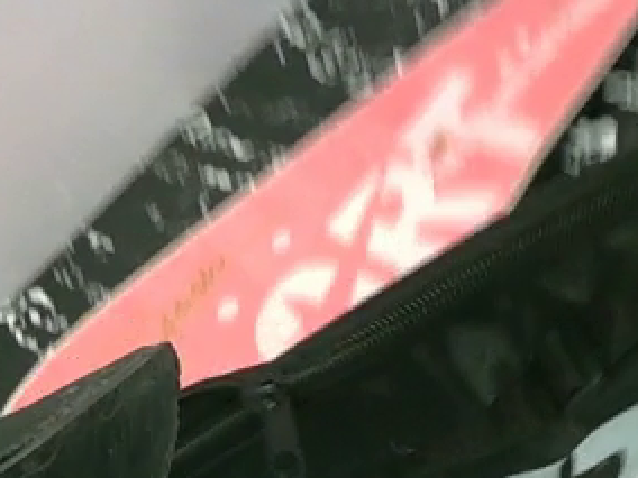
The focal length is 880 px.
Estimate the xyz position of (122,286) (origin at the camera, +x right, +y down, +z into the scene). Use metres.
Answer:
(-0.152, 0.037, 0.713)

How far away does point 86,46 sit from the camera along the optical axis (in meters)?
0.720

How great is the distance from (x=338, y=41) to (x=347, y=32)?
0.54 inches

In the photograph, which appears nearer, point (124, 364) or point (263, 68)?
point (124, 364)

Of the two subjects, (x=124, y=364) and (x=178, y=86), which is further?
(x=178, y=86)

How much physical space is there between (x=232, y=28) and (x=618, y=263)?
2.207 feet

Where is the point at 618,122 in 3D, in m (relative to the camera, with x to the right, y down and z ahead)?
(0.225, -0.088, 0.636)

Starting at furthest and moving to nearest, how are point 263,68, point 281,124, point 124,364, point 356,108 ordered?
point 263,68
point 281,124
point 356,108
point 124,364

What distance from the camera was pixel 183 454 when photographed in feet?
0.722

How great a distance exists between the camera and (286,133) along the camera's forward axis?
2.479 ft

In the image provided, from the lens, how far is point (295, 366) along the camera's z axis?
0.208 m

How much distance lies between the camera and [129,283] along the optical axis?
67.3 cm

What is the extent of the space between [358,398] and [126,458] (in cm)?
9.1

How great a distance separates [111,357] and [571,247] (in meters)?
0.496

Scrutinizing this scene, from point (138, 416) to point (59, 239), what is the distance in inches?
25.91

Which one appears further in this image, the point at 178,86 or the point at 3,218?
the point at 178,86

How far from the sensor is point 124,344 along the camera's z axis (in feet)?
2.095

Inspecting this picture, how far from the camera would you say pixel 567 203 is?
18.3 centimetres

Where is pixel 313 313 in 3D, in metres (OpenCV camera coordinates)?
(-0.003, 0.050, 0.597)

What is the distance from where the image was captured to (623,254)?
19.0cm

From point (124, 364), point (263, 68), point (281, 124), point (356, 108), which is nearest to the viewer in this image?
point (124, 364)

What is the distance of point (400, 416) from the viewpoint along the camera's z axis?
217mm

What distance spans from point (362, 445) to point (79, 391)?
0.367ft
